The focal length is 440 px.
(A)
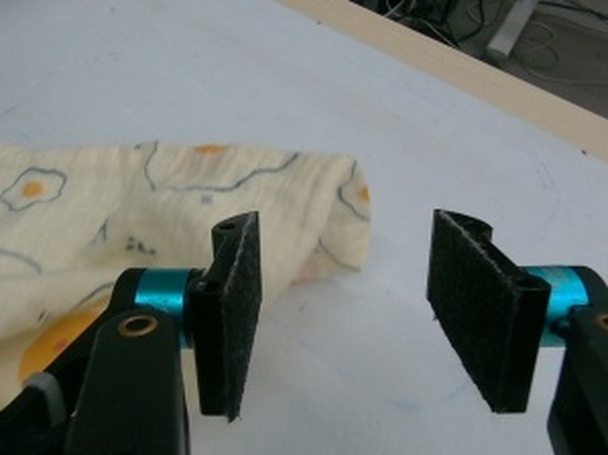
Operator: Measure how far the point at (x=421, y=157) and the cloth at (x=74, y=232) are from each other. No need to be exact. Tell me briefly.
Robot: About 19 centimetres apart.
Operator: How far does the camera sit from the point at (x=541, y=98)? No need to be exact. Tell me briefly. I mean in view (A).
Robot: 31 centimetres, roughly.
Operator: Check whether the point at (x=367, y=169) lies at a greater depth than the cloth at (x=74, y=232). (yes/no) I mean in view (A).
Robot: Yes.
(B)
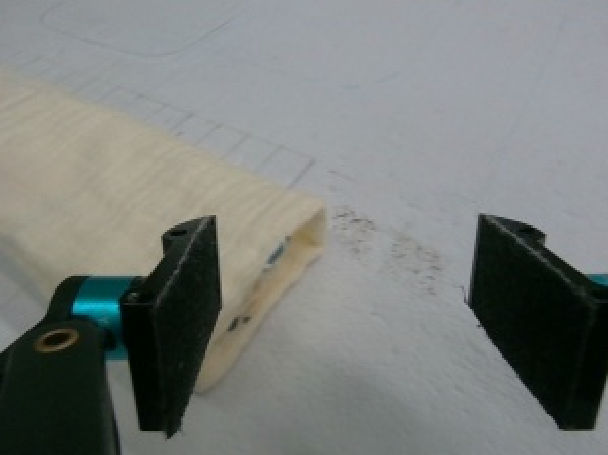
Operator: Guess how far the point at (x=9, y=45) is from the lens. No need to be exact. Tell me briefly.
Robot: 30 centimetres or so.
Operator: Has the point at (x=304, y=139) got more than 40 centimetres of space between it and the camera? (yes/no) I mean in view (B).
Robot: No.
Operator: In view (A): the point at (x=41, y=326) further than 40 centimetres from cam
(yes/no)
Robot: No.
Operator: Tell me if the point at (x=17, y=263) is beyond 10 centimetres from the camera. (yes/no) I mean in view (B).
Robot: Yes.
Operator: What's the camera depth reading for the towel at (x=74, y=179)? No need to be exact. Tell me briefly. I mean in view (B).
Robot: About 18 centimetres from the camera.
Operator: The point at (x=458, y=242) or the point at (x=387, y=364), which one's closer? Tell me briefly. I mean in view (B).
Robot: The closer one is the point at (x=387, y=364).
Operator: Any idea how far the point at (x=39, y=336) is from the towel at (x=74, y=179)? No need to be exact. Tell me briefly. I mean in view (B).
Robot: Estimated: 13 centimetres.
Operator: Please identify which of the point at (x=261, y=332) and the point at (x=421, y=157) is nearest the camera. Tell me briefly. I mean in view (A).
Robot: Closer: the point at (x=261, y=332)
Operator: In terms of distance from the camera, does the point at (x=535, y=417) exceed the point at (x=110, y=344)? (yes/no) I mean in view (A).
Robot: Yes.
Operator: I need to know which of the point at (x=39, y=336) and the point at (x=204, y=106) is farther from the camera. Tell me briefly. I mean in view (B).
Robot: The point at (x=204, y=106) is further.
